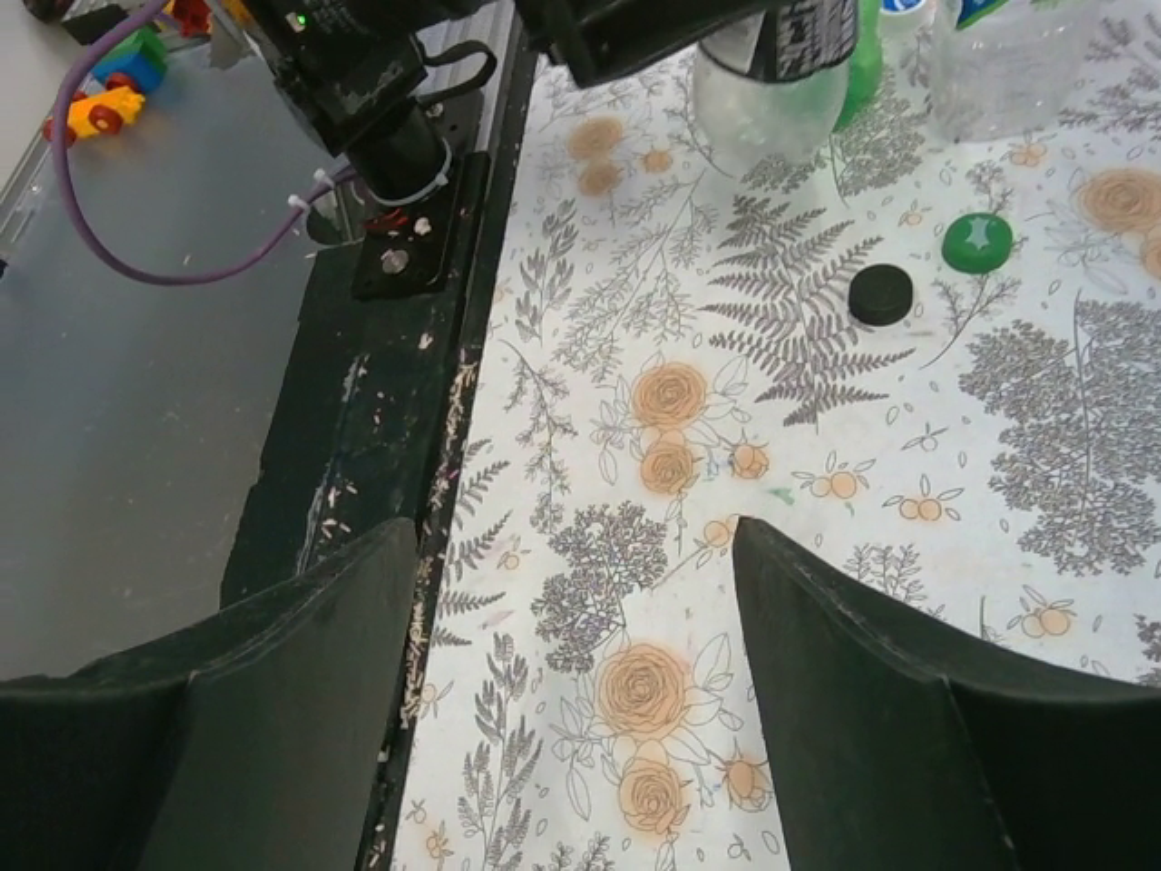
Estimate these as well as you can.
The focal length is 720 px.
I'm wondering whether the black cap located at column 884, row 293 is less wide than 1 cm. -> No
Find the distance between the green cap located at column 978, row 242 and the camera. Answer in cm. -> 33.8
